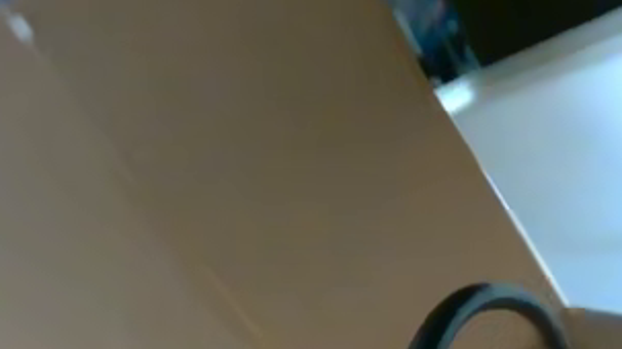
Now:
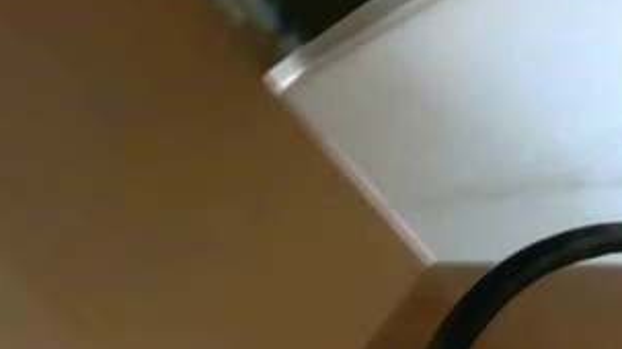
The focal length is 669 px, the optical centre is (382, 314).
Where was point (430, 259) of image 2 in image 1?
[564, 303]
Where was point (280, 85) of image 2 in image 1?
[447, 108]
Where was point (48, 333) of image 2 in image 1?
[190, 316]
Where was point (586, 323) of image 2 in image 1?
out of view
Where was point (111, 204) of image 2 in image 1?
[270, 201]
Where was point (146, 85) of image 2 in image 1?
[322, 91]
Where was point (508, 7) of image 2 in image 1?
out of view
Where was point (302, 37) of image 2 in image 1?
[476, 64]
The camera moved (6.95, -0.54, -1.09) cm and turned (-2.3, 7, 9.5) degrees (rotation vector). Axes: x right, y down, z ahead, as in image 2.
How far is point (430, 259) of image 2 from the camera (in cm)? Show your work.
In image 1: (564, 303)
Lens distortion: small
Corrected for the turn = (564, 303) rotated by (2.3, -7, -9.5) degrees = (473, 254)
Shift in x = 473 - 430 = 43 px
Pixels from centre = 473 - 382 = 91 px
Depth = (focal length * move right - pixels from centre * move ahead) / shift = (669 * 6.95 - 91 * (-1.09)) / 43 = (4649.55 - (-99.19)) / 43 = 4748.74 / 43 = 110.4 cm
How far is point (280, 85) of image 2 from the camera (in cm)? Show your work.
In image 1: (447, 108)
Lens distortion: small
Corrected for the turn = (447, 108) rotated by (2.3, -7, -9.5) degrees = (328, 77)
Shift in x = 328 - 280 = 48 px
Pixels from centre = 328 - 382 = -54 px
Depth = (focal length * move right - pixels from centre * move ahead) / shift = (669 * 6.95 - (-54) * (-1.09)) / 48 = (4649.55 - 58.86) / 48 = 4590.69 / 48 = 95.6 cm
